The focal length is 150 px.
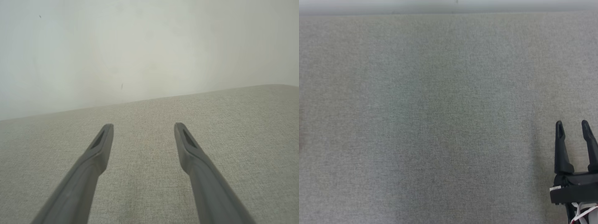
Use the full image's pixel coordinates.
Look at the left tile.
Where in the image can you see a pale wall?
(136, 46)

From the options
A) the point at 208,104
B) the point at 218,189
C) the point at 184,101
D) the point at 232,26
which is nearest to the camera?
the point at 218,189

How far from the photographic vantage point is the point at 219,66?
0.503m

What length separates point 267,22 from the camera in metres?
0.444

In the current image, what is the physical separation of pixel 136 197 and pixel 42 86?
0.569 m

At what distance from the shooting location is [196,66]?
0.505 m

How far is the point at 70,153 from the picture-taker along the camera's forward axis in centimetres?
23.1

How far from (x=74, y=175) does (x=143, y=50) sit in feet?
1.566

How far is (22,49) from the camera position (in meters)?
0.496

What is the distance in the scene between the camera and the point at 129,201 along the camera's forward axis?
5.96 inches

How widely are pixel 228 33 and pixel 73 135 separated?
1.627ft

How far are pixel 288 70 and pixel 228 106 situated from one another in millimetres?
389

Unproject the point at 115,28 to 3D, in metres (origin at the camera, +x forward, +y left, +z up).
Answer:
(0.466, 0.098, 0.246)

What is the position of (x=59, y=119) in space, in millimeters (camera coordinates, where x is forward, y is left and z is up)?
(347, 205, -18)

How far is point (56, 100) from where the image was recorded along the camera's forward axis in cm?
57.0

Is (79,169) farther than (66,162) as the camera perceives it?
No

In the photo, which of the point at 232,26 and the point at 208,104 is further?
the point at 232,26

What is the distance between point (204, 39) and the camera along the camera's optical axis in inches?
18.56
